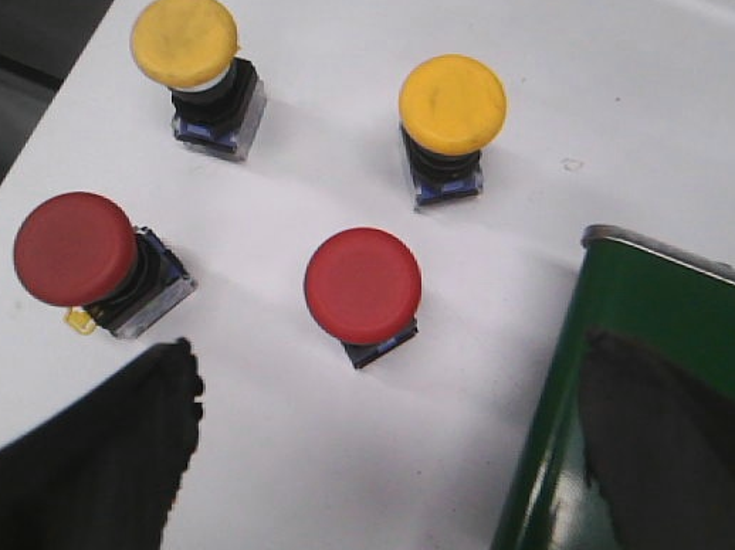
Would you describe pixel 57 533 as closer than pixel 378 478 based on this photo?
Yes

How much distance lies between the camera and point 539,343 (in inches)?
11.59

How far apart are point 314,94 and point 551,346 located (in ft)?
0.511

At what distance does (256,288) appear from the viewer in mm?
301

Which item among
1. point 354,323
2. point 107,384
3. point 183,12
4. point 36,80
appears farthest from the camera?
point 36,80

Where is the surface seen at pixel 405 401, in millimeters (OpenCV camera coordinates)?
(16, 52, 290)

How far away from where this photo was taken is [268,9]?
331 millimetres

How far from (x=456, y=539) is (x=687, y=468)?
20.9 centimetres

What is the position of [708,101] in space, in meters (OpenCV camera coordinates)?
(0.159, -0.081, 0.317)

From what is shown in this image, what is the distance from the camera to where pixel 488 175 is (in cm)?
31.1

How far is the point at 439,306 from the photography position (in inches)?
11.75

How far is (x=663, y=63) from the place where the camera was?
32.2 cm

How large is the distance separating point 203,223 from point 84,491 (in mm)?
235

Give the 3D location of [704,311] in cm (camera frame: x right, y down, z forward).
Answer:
(11.0, 1.2, 22.6)

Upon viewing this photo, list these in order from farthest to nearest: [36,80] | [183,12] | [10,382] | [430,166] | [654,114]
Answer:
1. [36,80]
2. [654,114]
3. [10,382]
4. [430,166]
5. [183,12]

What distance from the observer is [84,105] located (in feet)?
1.049

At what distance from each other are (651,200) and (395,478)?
0.539 feet

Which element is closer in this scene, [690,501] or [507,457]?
[690,501]

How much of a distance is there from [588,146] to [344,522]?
0.631ft

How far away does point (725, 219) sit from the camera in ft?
1.000

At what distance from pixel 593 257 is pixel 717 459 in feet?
0.540

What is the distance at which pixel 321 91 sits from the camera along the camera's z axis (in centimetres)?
32.1
